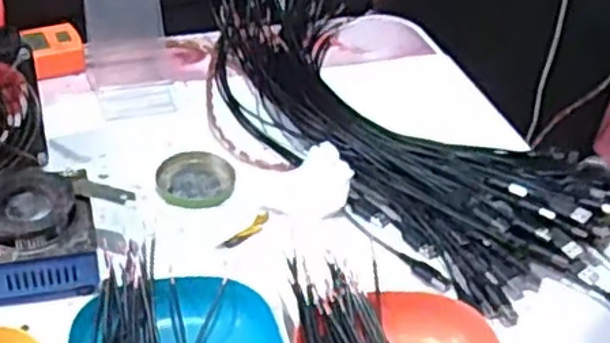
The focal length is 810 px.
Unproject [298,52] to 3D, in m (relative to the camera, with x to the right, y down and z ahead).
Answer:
(-0.007, -0.124, 0.849)

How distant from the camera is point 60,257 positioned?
56.6 centimetres

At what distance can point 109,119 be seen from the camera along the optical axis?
75.8 centimetres

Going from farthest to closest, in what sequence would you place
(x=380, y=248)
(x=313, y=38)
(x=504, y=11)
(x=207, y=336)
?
(x=504, y=11) → (x=313, y=38) → (x=380, y=248) → (x=207, y=336)

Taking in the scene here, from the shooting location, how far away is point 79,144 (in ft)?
2.383

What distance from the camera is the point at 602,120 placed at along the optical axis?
1205 millimetres

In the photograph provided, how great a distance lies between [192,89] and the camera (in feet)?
2.617

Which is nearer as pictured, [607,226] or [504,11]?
[607,226]

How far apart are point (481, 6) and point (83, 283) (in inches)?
25.63

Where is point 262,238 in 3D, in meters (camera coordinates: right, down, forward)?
(-0.034, 0.054, 0.648)

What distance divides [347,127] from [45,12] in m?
0.327

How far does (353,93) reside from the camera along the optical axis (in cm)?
85.1

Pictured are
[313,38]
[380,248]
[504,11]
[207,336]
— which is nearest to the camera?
[207,336]

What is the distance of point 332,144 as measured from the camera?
28.33 inches

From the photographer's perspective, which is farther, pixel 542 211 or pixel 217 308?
pixel 542 211

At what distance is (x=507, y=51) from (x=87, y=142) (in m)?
0.576

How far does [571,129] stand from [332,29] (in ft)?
1.636

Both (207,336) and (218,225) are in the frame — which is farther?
(218,225)

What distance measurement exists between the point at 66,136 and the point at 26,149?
0.052 meters

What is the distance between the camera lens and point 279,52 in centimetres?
83.4

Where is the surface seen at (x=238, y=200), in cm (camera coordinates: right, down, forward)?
(-5.6, 2.5, 68.1)

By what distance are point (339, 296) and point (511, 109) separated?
63.8 cm

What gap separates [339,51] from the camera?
0.886 metres
